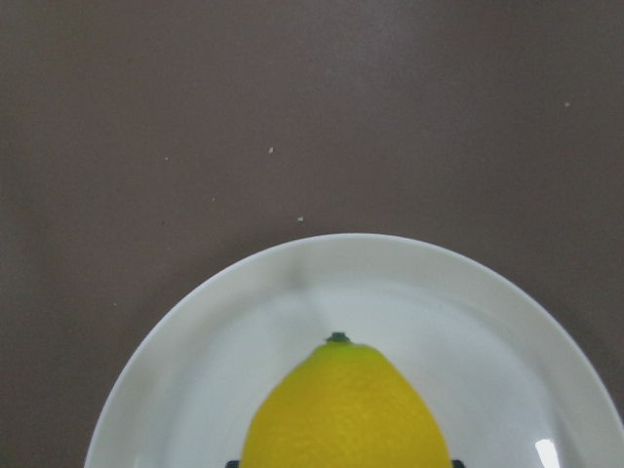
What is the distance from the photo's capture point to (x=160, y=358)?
16.2 cm

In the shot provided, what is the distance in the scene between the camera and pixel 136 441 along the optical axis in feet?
0.521

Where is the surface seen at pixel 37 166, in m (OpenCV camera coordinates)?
(-0.120, -0.031, 0.198)

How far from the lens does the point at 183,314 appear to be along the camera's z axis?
163 mm

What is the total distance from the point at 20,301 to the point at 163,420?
0.080m

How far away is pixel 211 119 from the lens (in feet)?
0.656

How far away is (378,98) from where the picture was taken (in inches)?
7.85

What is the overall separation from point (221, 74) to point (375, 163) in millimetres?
81

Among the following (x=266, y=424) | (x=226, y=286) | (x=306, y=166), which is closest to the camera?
(x=266, y=424)

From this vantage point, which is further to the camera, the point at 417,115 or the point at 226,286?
the point at 417,115

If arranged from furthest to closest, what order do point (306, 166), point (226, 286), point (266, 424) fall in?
point (306, 166), point (226, 286), point (266, 424)

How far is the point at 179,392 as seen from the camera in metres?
0.164

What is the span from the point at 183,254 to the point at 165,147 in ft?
0.160

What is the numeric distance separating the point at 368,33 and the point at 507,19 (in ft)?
0.210

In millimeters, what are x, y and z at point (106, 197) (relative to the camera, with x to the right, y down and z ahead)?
(-88, -17, 194)

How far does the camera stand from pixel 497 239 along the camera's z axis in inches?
7.27

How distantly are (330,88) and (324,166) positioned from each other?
0.037 meters

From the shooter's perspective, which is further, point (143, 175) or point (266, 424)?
point (143, 175)

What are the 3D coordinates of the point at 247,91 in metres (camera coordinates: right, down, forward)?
(-0.029, -0.065, 0.202)

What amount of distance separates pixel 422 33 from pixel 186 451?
0.199 meters

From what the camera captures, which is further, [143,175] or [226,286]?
[143,175]

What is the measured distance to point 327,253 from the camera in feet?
0.552

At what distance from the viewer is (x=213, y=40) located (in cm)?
20.8
